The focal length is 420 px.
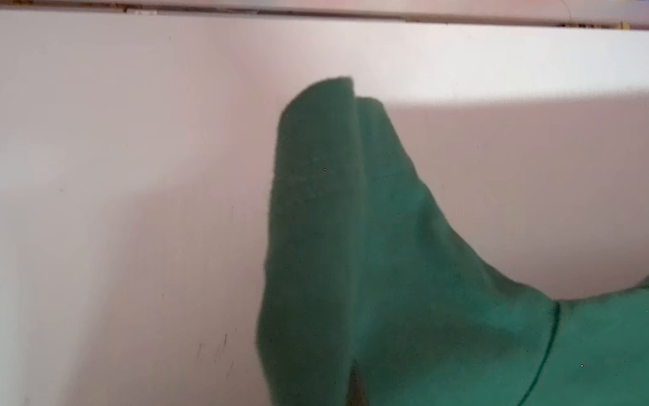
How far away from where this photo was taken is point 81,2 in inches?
9.39

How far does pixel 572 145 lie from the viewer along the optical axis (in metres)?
0.275

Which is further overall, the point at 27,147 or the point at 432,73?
the point at 432,73

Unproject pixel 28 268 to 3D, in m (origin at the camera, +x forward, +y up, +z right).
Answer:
(0.208, -0.030, -0.148)

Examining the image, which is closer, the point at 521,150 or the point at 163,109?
the point at 163,109

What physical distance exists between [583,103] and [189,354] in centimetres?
28.4

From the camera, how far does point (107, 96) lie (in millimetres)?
226

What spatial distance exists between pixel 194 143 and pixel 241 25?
7.6cm

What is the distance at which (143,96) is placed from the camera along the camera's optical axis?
0.753 ft

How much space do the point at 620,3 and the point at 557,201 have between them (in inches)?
6.82

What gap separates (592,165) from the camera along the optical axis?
10.85 inches

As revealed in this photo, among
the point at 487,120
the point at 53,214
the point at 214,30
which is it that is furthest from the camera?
the point at 487,120

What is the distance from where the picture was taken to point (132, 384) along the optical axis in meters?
0.210

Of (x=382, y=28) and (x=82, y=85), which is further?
(x=382, y=28)

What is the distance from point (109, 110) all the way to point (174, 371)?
0.440ft

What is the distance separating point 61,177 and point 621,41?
1.227 feet

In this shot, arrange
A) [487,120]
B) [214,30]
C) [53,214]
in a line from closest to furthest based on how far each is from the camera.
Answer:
[53,214] → [214,30] → [487,120]

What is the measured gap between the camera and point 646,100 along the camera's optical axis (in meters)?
0.292

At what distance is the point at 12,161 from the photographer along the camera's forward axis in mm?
213

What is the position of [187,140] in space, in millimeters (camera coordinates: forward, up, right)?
(231, 34, -78)

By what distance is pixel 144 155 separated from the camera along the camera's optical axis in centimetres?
22.5

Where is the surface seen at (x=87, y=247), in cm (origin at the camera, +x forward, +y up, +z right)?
(21.4, -2.0, -12.3)

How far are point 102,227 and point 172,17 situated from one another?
0.397 ft
